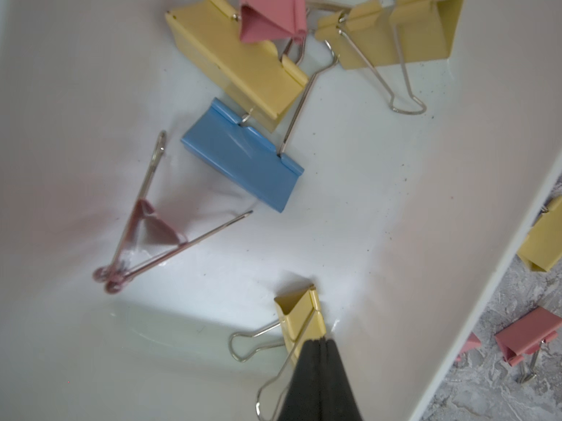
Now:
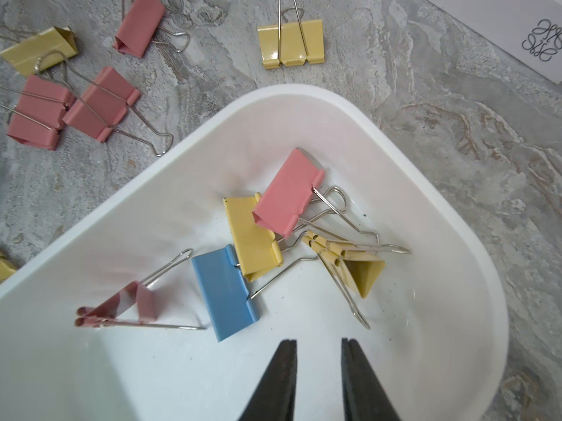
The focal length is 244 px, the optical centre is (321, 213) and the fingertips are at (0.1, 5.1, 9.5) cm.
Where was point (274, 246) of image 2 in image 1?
[287, 63]
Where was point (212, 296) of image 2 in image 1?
[239, 169]
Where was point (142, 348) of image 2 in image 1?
[186, 273]
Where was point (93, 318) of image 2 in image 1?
[117, 278]
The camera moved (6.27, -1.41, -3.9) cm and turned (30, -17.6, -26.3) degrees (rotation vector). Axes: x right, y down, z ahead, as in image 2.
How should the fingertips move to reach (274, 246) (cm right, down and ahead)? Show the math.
Match in image 1: (287, 63)
Lens distortion: small
Corrected for the turn = (287, 63) rotated by (-30, 17.6, 26.3) degrees = (396, 218)
Shift in x = 396 - 274 = 122 px
Pixels from centre = 396 - 321 = 75 px
Depth = (focal length · move right - pixels from centre · move ahead) / shift = (244 · 6.27 - 75 · (-3.9)) / 122 = (1529.88 - (-292.5)) / 122 = 1822.38 / 122 = 14.9 cm
Right of the camera = (x - centre x) · depth / focal length = (274 - 321) · 14.9 / 244 = -2.9 cm
Down from the camera = (y - centre y) · depth / focal length = (246 - 213) · 14.9 / 244 = 2.0 cm
Offset = (right, down, depth) - fingertips = (-2.9, 2.0, 14.9) - (0.1, 5.1, 9.5) = (-3.0, -3.1, 5.4) cm
Between the fingers? no
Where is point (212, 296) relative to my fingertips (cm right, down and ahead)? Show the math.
Match in image 1: (239, 169)
Lens distortion: small
Corrected for the turn = (239, 169) rotated by (-30, 17.6, 26.3) degrees = (313, 281)
Shift in x = 313 - 212 = 101 px
Pixels from centre = 313 - 321 = -8 px
Depth = (focal length · move right - pixels from centre · move ahead) / shift = (244 · 6.27 - (-8) · (-3.9)) / 101 = (1529.88 - 31.2) / 101 = 1498.68 / 101 = 14.8 cm
Right of the camera ≈ -6.6 cm
Down from the camera ≈ 4.8 cm
Offset = (right, down, depth) - fingertips = (-6.6, 4.8, 14.8) - (0.1, 5.1, 9.5) = (-6.7, -0.3, 5.3) cm
Between the fingers? no
